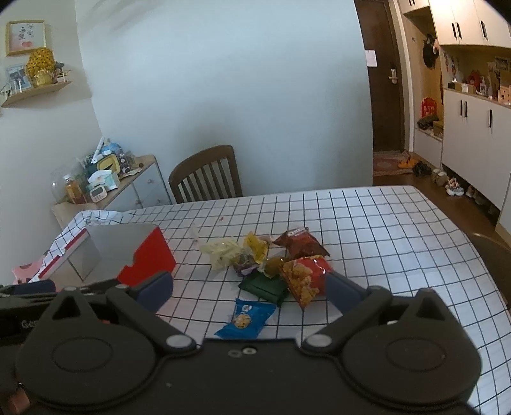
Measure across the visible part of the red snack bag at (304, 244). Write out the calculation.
Real size ≈ 5.9 cm
Endpoints: (290, 257), (314, 237)
Size in the image = √((314 - 290)² + (257 - 237)²) = 31 px
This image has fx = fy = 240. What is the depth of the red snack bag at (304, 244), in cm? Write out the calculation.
Distance from the camera = focal length × real size / size in the image = 240 × 5.9 / 31 = 45.7 cm
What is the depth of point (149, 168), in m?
1.26
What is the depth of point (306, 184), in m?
1.37
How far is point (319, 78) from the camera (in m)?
1.03
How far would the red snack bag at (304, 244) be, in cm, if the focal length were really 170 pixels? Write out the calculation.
Distance from the camera = focal length × real size / size in the image = 170 × 5.9 / 31 = 32.4 cm
